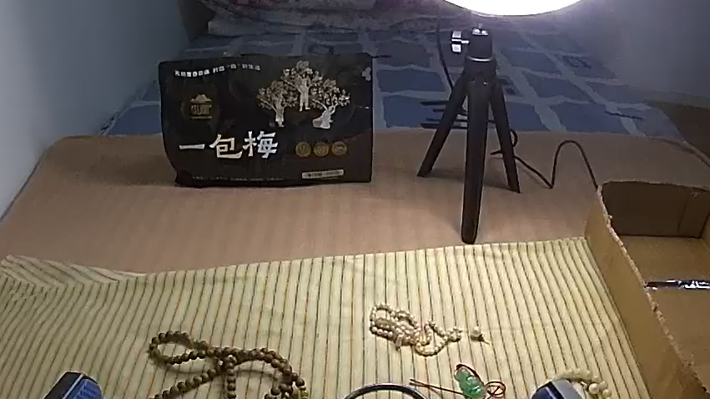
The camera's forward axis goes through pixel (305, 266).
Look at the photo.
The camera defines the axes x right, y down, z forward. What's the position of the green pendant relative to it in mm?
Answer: (115, 107, 352)
